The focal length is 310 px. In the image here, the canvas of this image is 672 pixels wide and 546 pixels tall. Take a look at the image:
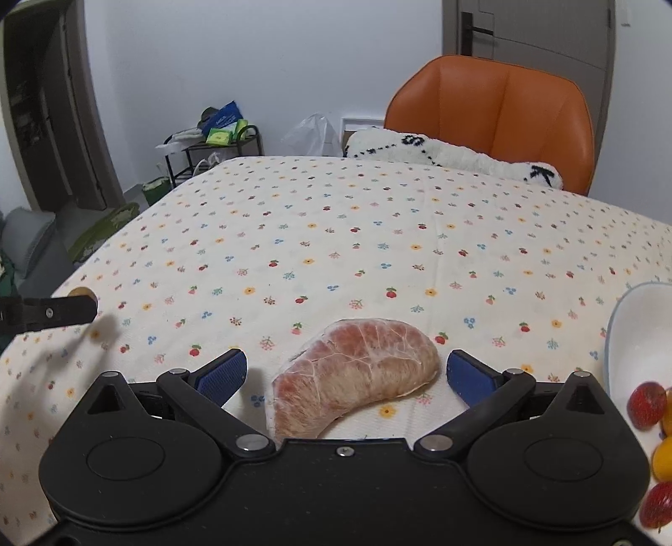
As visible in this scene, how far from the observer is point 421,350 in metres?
0.14

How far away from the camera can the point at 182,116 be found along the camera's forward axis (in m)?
1.70

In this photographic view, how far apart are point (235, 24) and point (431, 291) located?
1.88 m

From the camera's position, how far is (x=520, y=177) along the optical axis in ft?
1.63

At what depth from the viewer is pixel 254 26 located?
1234 millimetres

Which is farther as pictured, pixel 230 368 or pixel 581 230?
pixel 581 230

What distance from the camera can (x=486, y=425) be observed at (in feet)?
0.20

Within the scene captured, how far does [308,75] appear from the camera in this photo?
1.38 metres

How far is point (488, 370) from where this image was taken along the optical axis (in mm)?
101

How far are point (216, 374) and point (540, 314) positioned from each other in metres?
0.19

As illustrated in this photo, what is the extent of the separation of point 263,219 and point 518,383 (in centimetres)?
25.1

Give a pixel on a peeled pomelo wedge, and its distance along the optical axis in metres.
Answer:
(357, 374), 0.133 metres

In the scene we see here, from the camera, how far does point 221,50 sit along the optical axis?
1355mm

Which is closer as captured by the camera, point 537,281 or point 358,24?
point 537,281

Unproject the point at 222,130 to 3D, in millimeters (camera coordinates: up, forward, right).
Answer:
(818, 1509, -684)

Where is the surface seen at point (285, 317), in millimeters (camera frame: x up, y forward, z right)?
(-24, 187, -36)

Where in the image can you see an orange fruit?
(664, 460)

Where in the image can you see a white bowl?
[639,336]

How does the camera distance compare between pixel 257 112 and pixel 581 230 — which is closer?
pixel 581 230

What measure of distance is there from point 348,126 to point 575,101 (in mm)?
1230
